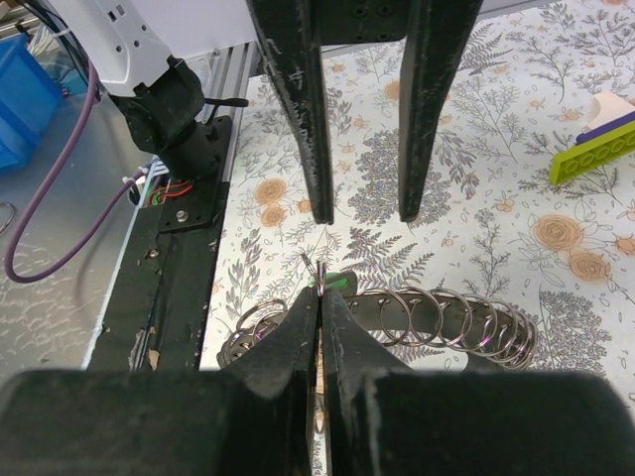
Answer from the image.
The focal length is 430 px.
Looking through the camera, point (479, 153) is about 458 millimetres away.
The depth at point (363, 342) is 93 millimetres.
The camera is separated from point (392, 268) by 403 millimetres.
From the lens, point (327, 172) is about 148 millimetres away.
Point (203, 318) sits 427 millimetres from the camera.
